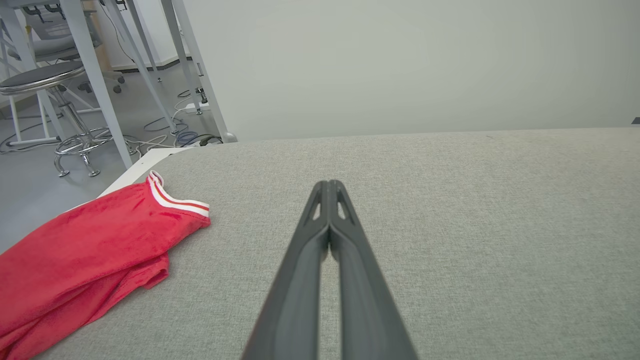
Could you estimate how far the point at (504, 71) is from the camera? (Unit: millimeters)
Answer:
~560 millimeters
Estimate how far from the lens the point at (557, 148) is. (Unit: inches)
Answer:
~14.7 inches
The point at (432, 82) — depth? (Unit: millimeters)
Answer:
~598 millimeters
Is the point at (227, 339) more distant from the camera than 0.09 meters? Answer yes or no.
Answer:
Yes
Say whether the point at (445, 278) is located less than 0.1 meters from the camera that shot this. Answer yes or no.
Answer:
No
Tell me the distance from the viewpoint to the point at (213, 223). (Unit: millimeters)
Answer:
~304 millimeters
